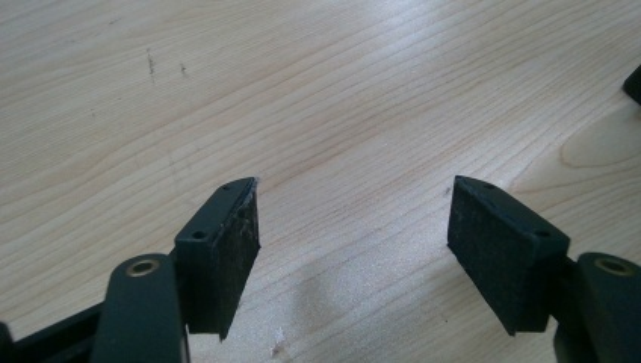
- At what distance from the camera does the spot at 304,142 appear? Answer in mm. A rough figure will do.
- Approx. 173 mm.
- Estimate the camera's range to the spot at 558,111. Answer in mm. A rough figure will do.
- Approx. 158 mm.
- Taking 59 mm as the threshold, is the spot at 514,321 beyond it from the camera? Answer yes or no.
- Yes.
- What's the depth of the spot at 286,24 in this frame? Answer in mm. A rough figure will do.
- Approx. 223 mm.
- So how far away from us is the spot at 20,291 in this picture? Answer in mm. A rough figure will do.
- Approx. 158 mm.
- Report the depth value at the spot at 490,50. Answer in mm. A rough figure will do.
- Approx. 183 mm.
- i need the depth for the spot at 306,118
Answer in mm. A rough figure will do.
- Approx. 181 mm.
